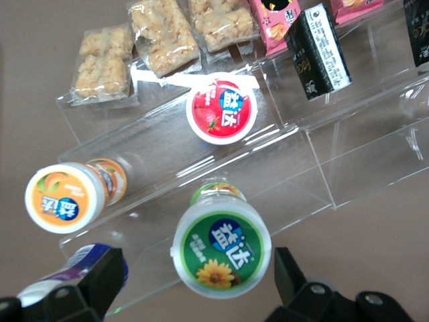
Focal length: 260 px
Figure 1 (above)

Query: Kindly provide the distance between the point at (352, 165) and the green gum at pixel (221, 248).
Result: roughly 0.303 meters
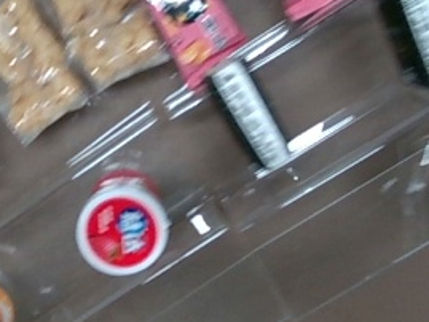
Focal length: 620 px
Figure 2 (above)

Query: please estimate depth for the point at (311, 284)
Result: Maybe 0.568 meters.
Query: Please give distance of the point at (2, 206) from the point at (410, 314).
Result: I get 0.381 meters.
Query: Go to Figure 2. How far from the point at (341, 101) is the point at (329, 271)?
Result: I'd say 0.152 meters.
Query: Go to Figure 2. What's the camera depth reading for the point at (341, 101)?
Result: About 0.546 meters.
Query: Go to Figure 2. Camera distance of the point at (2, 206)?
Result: Estimated at 0.528 meters.
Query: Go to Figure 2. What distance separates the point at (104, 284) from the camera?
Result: Roughly 0.545 meters from the viewpoint.
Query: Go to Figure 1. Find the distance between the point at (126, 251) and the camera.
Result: Approximately 0.236 meters.
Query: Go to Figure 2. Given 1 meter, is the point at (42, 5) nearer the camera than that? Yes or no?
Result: Yes.
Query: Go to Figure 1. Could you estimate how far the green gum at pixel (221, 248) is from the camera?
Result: Roughly 0.139 meters from the viewpoint.
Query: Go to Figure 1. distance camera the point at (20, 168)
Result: Estimated at 0.364 meters.
